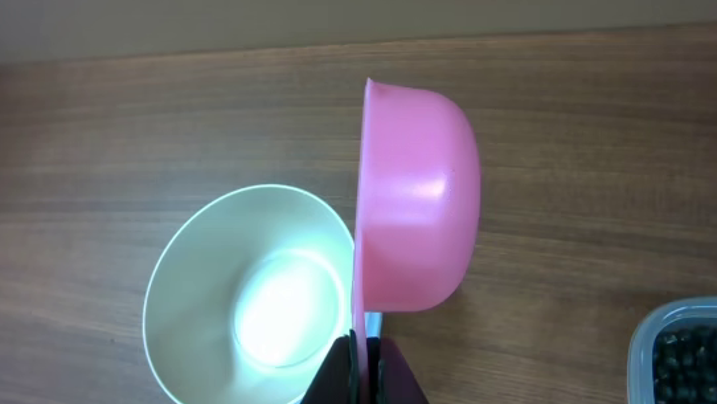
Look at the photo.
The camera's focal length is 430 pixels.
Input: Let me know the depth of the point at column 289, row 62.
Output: around 21.2 in
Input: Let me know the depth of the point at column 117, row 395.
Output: around 16.1 in
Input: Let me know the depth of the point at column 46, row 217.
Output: around 21.2 in
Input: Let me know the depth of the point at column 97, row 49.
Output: around 25.1 in
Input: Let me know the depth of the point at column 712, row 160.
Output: around 13.9 in
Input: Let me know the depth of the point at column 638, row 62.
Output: around 16.0 in
